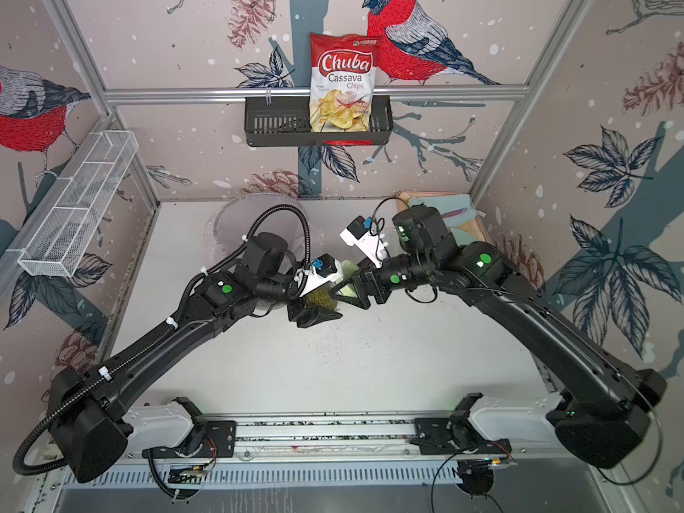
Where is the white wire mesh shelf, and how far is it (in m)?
(107, 158), 0.929 m
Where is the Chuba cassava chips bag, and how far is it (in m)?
(342, 68), 0.859 m
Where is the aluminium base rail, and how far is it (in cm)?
(350, 439), 75.5 cm
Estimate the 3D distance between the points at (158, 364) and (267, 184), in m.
0.88
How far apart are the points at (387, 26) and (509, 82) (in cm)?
40.0
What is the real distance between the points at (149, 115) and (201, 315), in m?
0.76
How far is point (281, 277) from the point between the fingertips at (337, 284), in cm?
11.6
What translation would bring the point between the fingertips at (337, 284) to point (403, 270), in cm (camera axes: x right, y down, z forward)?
9.5, -4.0, -10.2
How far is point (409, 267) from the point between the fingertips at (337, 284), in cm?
15.3
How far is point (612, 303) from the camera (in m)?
0.73
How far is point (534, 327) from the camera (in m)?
0.43
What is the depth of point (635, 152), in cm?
67.7
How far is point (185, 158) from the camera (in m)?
1.15
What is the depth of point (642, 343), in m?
0.67
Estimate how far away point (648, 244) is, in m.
0.66
